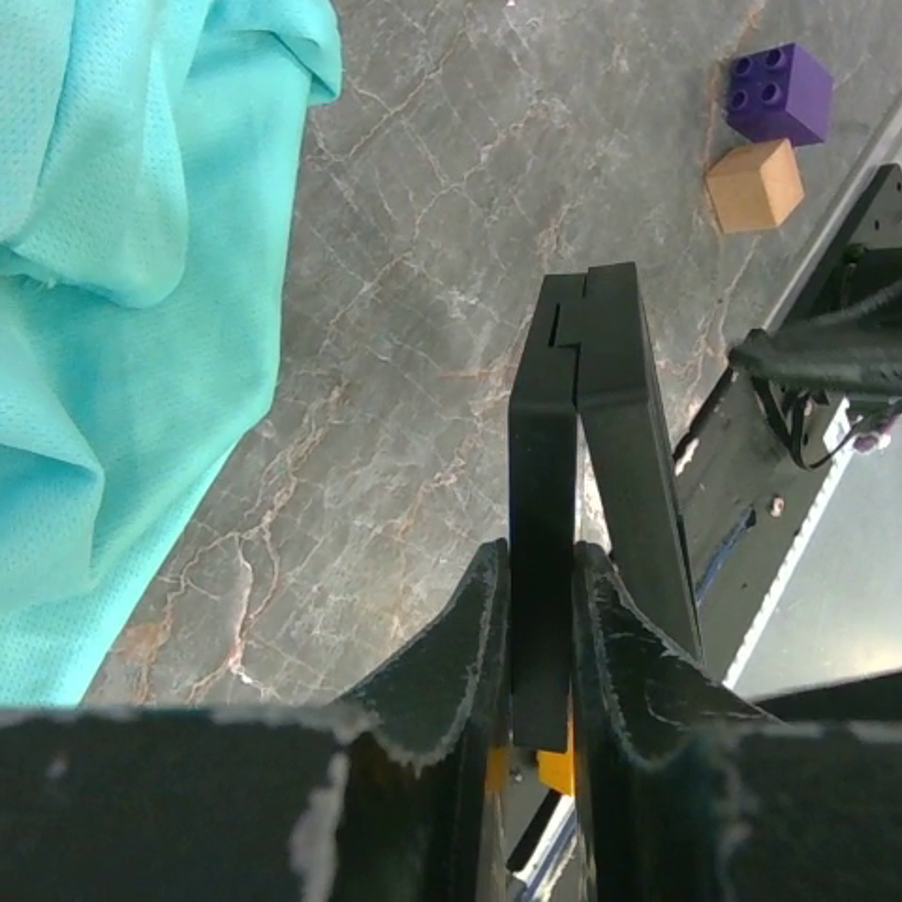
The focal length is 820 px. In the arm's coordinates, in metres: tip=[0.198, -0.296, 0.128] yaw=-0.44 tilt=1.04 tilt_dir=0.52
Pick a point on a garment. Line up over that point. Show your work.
Garment: pixel (23, 158)
Where the gripper would land: (543, 555)
Error right in the image ≈ -0.066 m
Error up in the image ≈ 0.072 m
Image right, in the arm's axes = (cos(yaw), sin(yaw)) = (cos(-0.44), sin(-0.44)) = (0.905, -0.426)
Image up, in the arm's axes = (-sin(yaw), cos(yaw)) = (0.426, 0.905)
Move = error right × image right + error up × image up = -0.066 × (0.905, -0.426) + 0.072 × (0.426, 0.905) = (-0.029, 0.093) m
Goal = tip + move = (0.198, -0.296) + (-0.029, 0.093) = (0.169, -0.203) m
Length of the move = √((-0.029)² + 0.093²) = 0.097 m
Already lined up (within 0.02 m)? 0.097 ≥ 0.02, so no
